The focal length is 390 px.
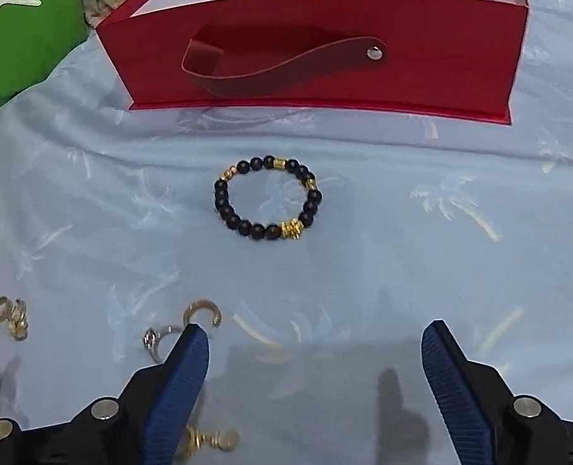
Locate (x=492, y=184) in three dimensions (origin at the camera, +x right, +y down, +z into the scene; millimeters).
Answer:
(116, -28, 197)

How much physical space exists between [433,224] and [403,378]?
8.3 centimetres

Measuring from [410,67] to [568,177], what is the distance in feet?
0.40

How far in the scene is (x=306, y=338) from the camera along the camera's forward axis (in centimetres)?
15.8

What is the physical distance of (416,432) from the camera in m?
0.12

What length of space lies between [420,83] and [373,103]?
0.04 metres

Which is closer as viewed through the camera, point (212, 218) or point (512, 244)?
point (512, 244)

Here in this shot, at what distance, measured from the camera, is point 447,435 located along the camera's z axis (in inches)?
4.73

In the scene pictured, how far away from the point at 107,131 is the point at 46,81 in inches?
10.93

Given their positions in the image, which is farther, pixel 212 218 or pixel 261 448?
pixel 212 218

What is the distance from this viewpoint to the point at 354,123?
254mm

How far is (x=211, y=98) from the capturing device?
304 millimetres

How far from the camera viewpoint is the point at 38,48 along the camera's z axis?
18.98 inches

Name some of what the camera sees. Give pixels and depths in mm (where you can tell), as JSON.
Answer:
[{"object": "red box", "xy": [313, 63], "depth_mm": 233}, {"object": "beaded bracelet", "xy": [267, 204]}]

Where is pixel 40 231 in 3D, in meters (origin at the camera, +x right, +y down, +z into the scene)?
(-0.174, -0.001, 0.235)

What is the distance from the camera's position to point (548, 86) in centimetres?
26.1

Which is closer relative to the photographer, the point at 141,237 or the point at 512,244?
the point at 512,244

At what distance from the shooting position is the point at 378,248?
0.603ft
